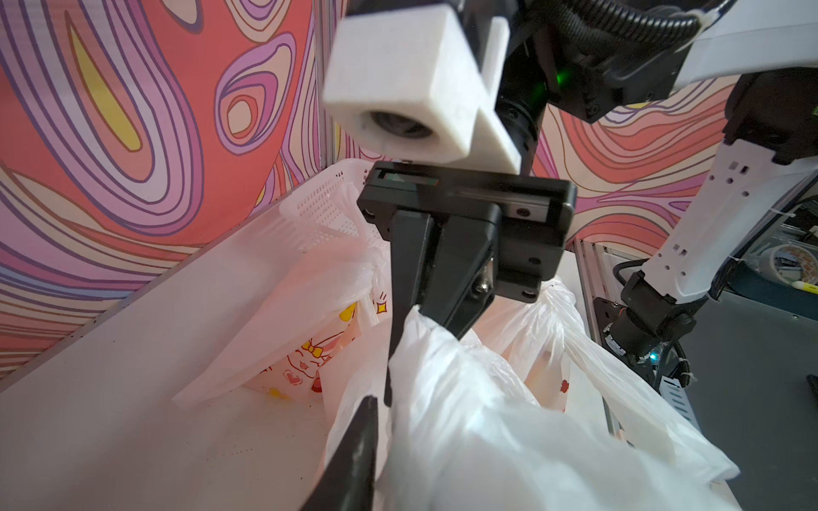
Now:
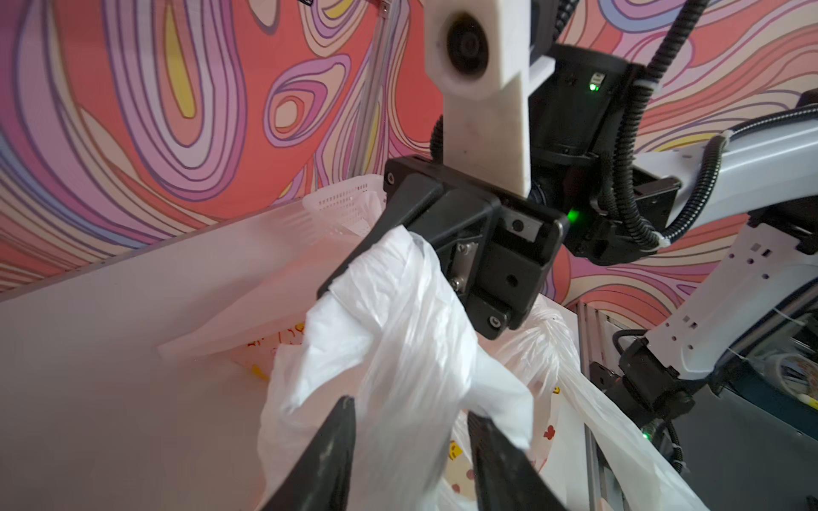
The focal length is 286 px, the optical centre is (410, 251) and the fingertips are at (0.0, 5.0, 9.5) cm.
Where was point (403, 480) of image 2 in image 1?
out of view
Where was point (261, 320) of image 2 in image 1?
[269, 348]
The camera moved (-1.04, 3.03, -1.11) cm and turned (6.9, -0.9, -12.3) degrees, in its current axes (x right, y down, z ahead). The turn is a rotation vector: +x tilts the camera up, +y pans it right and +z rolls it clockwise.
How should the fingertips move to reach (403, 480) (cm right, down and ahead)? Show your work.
Match in image 1: out of view, so can't triangulate
Depth ≈ 9.0 cm
Right of the camera ≈ -0.2 cm
Down from the camera ≈ 6.8 cm
From the fingertips = (right, down, depth) - fingertips = (-0.2, 6.8, 9.0) - (0.0, 5.0, 9.5) = (-0.2, 1.8, -0.5) cm
If I closed now, would that point be between the fingertips? maybe
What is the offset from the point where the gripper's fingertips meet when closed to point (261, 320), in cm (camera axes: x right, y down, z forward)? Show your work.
Match in image 1: (269, 348)
Lens distortion: small
With the camera's turn undone = (269, 348) rotated by (-6.9, 0.9, 12.3) degrees = (247, 353)
Parallax in y = 353 - 320 = 33 px
Pixels from centre = 353 - 251 = 102 px
Depth = (focal length * move down - pixels from centre * move ahead) / parallax = (286 * 3.03 - 102 * (-1.11)) / 33 = (866.58 - (-113.22)) / 33 = 979.8 / 33 = 29.7 cm
Right of the camera ≈ -15.5 cm
Down from the camera ≈ 6.7 cm
From the fingertips = (right, down, depth) - fingertips = (-15.5, 6.7, 29.7) - (0.0, 5.0, 9.5) = (-15.5, 1.7, 20.2) cm
If I closed now, would that point be between the fingertips? no
